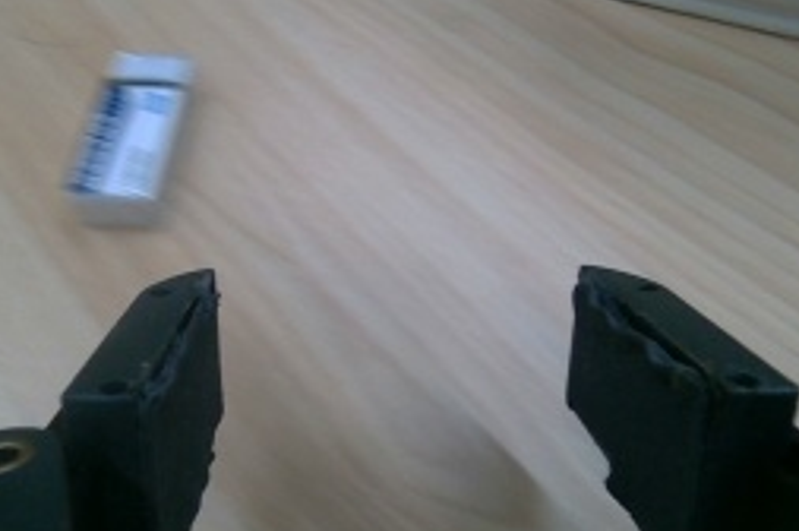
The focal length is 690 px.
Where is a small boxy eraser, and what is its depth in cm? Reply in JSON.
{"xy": [121, 172], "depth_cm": 14.4}
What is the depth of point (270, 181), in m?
0.15
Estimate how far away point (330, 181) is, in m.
0.15
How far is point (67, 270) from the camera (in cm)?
13.9
